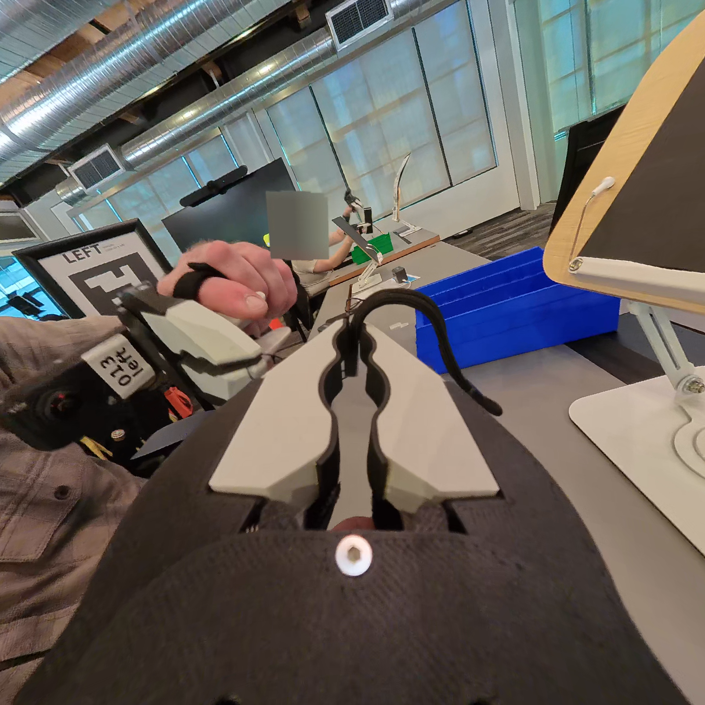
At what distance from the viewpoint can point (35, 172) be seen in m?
4.153

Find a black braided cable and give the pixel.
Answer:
[431,316]

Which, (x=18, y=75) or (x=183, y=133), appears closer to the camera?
(x=18, y=75)

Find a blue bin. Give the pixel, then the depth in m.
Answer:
(515, 305), 0.422 m

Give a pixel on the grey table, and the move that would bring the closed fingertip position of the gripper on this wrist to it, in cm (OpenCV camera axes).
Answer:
(624, 540), offset (20.8, 15.8, 7.4)

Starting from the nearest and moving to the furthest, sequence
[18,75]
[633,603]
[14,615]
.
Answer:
1. [633,603]
2. [14,615]
3. [18,75]

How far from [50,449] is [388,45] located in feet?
18.737

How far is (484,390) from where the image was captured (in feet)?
1.419

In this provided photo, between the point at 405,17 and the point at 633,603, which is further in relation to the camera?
the point at 405,17

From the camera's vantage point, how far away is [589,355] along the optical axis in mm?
409

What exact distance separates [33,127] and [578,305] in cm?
433.3

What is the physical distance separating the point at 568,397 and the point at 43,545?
55.8 centimetres

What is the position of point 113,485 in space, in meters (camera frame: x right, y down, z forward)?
(-0.280, 0.156, 0.347)

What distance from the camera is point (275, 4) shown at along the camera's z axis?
2.453 meters

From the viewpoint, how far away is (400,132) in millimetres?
4400

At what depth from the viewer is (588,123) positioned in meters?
0.863

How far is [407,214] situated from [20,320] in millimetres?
5057

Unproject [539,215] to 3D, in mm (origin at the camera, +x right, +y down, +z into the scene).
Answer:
(2519, -1847, 3983)

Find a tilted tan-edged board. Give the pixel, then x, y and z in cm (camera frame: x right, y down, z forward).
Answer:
(610, 152), at (24.4, -18.9, 28.0)

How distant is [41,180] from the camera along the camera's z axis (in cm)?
423.4

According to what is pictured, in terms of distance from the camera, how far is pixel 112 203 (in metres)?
4.786
